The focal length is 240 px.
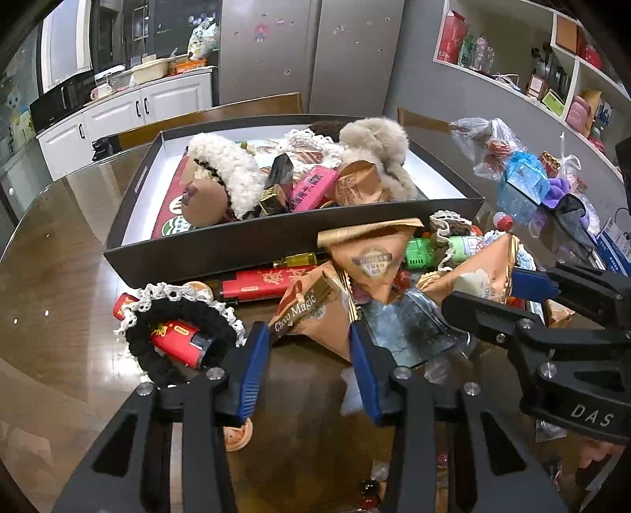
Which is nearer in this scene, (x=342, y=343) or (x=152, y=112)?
(x=342, y=343)

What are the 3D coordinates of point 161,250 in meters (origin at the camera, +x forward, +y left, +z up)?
(0.122, 0.086, 0.008)

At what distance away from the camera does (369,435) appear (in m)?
0.103

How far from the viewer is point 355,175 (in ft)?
0.565

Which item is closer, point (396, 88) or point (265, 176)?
point (265, 176)

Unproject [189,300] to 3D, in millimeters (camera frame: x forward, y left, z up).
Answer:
(116, 63, -19)

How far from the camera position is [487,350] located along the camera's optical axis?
136 mm

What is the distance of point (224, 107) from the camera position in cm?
41.3

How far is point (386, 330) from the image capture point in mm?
145

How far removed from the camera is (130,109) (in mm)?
939

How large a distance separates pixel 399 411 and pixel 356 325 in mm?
48

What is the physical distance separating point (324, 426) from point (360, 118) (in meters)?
0.365

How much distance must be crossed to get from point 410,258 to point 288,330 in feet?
0.340

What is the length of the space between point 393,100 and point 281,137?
126.4cm

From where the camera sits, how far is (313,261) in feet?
0.535

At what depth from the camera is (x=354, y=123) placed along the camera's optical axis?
20.0cm

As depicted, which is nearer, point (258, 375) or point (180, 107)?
point (258, 375)

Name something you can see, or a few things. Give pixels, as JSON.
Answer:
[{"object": "glossy brown worktop", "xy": [59, 253]}]
